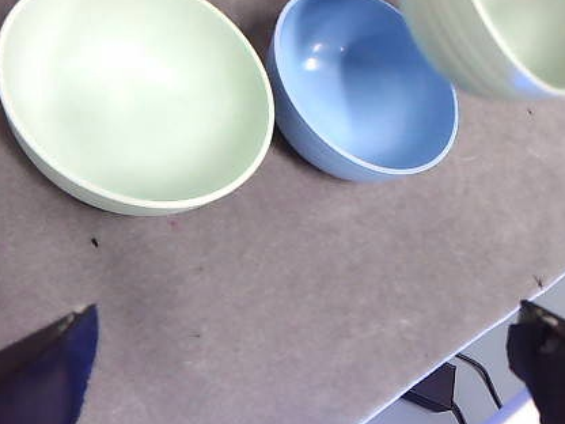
Prompt: Checking: how far is the surface at (211, 245) from my camera right now? (Unit: millimetres) Reply in plain English.
Response: From the viewpoint of this photo, the surface at (211, 245) is 354 mm away.

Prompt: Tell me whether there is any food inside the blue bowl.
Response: No, the blue bowl is empty.

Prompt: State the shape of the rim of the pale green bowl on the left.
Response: The rim of the bowl is round.

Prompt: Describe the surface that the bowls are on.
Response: A mottled grey-brown tabletop

Prompt: Are the camera and the blue bowl located at (366, 82) more than 720 mm apart? Write 1 for yes and 0 for no.
Response: 0

Prompt: What is the depth value of the surface at (337, 120)? (Unit: millimetres) Reply in plain English.
Response: The camera is separated from the surface at (337, 120) by 423 mm.

